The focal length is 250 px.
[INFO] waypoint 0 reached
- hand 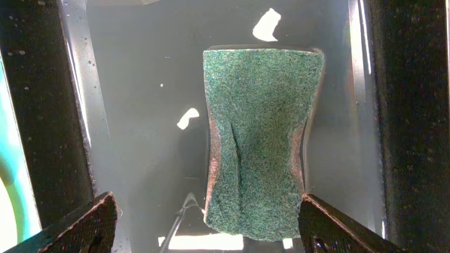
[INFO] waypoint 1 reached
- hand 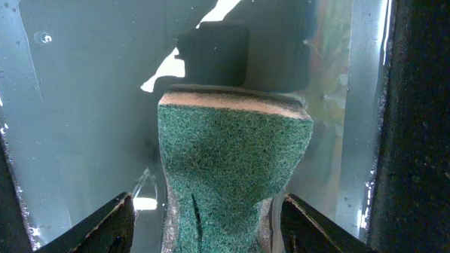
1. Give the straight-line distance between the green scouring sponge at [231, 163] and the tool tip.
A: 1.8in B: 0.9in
B
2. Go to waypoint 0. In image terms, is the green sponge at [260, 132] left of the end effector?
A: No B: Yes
A
